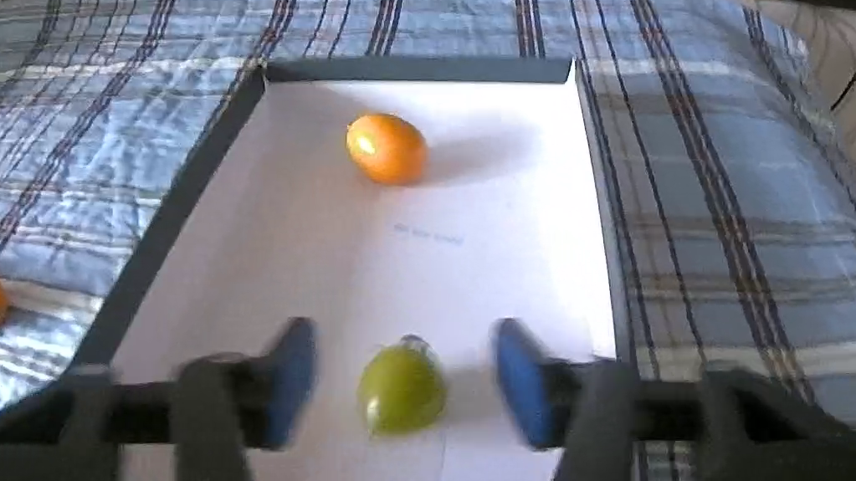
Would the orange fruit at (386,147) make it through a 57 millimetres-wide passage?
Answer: yes
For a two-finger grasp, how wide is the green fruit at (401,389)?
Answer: The width of the green fruit at (401,389) is 27 millimetres.
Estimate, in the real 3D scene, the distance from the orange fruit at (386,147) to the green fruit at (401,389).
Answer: Straight-line distance, the orange fruit at (386,147) to the green fruit at (401,389): 122 millimetres.
